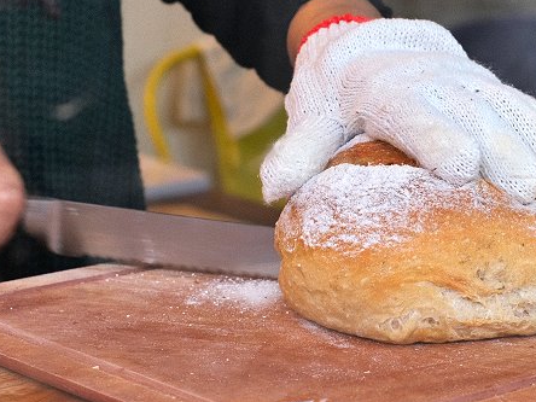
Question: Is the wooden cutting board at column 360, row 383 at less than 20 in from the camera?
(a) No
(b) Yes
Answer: (a)

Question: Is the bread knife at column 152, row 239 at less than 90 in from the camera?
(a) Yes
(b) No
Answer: (a)

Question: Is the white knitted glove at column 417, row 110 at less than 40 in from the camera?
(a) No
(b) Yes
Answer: (a)

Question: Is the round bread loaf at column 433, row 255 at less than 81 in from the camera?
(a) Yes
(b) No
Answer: (a)

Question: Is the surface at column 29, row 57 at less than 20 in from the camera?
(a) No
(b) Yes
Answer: (a)

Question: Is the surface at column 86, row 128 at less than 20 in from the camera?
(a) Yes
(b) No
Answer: (b)

